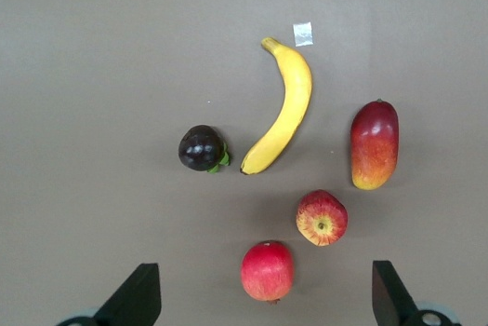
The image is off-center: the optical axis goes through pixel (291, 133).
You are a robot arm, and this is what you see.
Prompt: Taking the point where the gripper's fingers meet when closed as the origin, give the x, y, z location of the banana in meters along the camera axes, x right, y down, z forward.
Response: (0.016, -0.143, 0.305)

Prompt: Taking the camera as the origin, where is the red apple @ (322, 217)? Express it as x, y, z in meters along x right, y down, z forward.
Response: (0.041, 0.110, 0.473)

